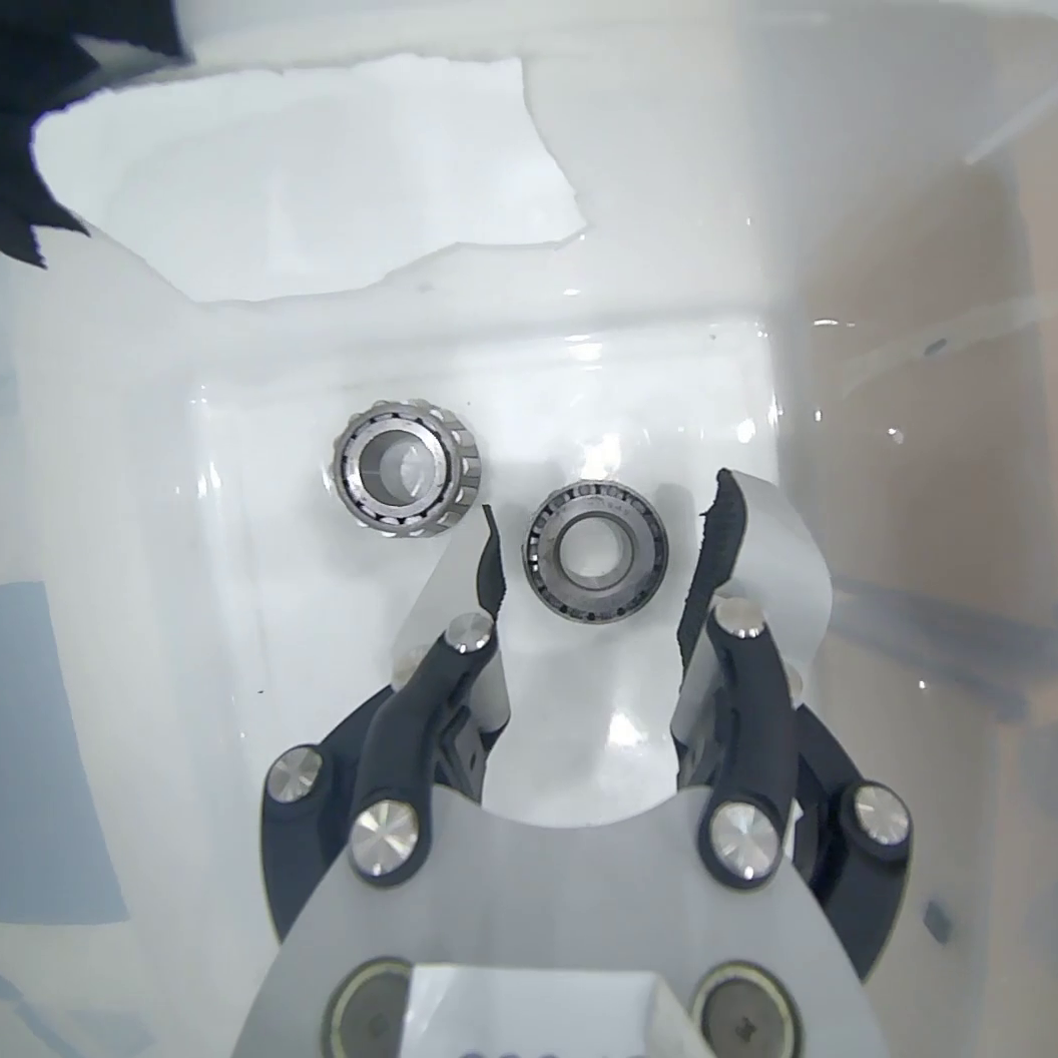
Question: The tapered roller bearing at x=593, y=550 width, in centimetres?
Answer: Close to 3.8 centimetres.

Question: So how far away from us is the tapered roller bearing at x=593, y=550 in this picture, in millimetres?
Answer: It's roughly 135 millimetres from the lens.

